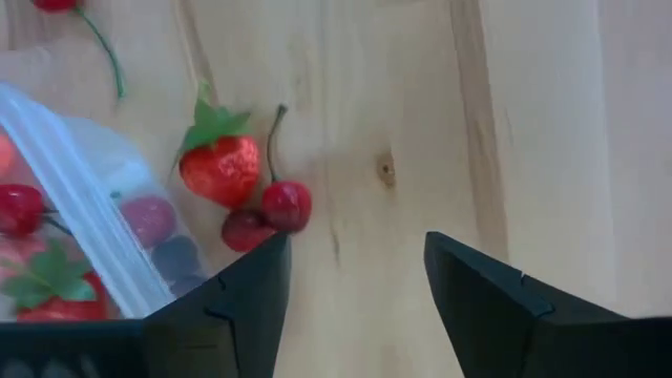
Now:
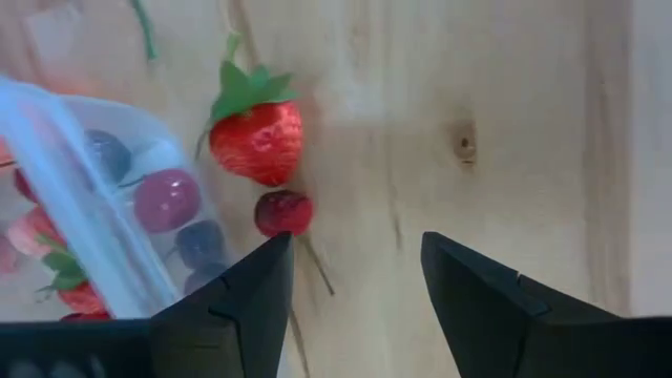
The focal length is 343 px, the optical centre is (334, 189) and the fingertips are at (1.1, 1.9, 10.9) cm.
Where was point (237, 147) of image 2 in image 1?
[206, 171]
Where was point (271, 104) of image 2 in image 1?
[233, 136]
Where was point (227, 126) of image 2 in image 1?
[197, 154]
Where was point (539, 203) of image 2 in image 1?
[443, 215]
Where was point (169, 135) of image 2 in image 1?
[142, 160]
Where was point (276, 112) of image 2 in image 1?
[238, 143]
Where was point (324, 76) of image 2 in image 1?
[275, 114]
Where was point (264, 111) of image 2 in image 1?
[228, 142]
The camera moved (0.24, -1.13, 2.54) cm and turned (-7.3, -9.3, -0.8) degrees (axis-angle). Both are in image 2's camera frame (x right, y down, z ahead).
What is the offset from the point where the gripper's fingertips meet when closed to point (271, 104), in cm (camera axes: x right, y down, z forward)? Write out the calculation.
Match in image 1: (233, 136)
Lens distortion: small
Without the rotation = (233, 136) rotated by (7.3, 9.3, 0.8) degrees = (290, 92)
Disparity in x = 290 − 271 = 19 px
Pixels from centre = 290 − 334 = -44 px
Depth = (focal length × move right − pixels from centre × move ahead) / disparity = (343 × 0.24 − (-44) × 2.54) / 19 = (82.32 − (-111.76)) / 19 = 194.08 / 19 = 10.2 cm
Right of the camera = (x − centre x) × depth / focal length = (271 − 334) × 10.2 / 343 = -1.9 cm
Down from the camera = (y − centre y) × depth / focal length = (104 − 189) × 10.2 / 343 = -2.5 cm
From the fingertips = (right, down, depth) − fingertips = (-1.9, -2.5, 10.2) − (1.1, 1.9, 10.9) = (-3.0, -4.4, -0.7) cm
If I closed now, would that point be between the fingertips? no
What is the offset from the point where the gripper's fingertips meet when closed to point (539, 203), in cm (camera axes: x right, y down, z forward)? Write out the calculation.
Match in image 1: (443, 215)
Lens distortion: small
Without the rotation = (443, 215) rotated by (7.3, 9.3, 0.8) degrees = (508, 173)
Disparity in x = 508 − 539 = -31 px
Pixels from centre = 508 − 334 = 174 px
Depth = (focal length × move right − pixels from centre × move ahead) / disparity = (343 × 0.24 − 174 × 2.54) / (-31) = (82.32 − 441.96) / (-31) = -359.64 / (-31) = 11.6 cm
Right of the camera = (x − centre x) × depth / focal length = (539 − 334) × 11.6 / 343 = 6.9 cm
Down from the camera = (y − centre y) × depth / focal length = (203 − 189) × 11.6 / 343 = 0.5 cm
From the fingertips = (right, down, depth) − fingertips = (6.9, 0.5, 11.6) − (1.1, 1.9, 10.9) = (5.8, -1.4, 0.7) cm
If I closed now, would that point be between the fingertips? no
